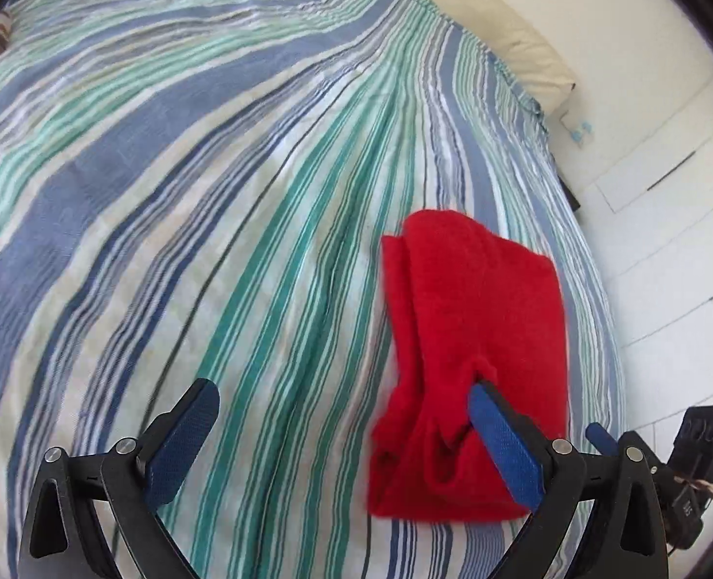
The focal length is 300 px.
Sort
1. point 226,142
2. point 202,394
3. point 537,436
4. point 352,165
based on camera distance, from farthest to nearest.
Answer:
point 352,165 > point 226,142 > point 202,394 > point 537,436

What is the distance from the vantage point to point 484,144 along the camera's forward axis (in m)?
0.535

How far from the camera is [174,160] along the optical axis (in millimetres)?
147

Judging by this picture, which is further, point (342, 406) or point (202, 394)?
point (342, 406)

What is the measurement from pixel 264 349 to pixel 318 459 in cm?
6.0

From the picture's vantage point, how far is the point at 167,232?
0.130 m

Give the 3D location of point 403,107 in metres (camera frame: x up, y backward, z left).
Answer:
(0.260, -0.371, -0.069)

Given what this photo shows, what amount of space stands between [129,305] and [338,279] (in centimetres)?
11.5

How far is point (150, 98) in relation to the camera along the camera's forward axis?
15.4 cm

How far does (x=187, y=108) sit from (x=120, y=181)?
8.9 centimetres

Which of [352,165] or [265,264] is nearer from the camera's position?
[265,264]

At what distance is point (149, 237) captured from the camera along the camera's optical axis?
12.3 centimetres

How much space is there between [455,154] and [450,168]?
5.4 centimetres

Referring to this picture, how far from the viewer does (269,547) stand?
9.2 cm

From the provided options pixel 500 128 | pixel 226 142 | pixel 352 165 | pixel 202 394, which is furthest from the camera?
pixel 500 128

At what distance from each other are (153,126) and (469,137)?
516 millimetres

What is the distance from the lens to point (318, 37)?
0.399 metres

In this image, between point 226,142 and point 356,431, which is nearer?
point 356,431

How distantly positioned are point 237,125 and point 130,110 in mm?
86

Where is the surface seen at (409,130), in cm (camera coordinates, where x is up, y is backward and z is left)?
(20.0, -33.6, -6.9)

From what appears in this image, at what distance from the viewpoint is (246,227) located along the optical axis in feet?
0.515

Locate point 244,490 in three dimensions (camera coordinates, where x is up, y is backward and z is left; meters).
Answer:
(-0.086, -0.101, 0.047)

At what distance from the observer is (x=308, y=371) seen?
14.2 cm
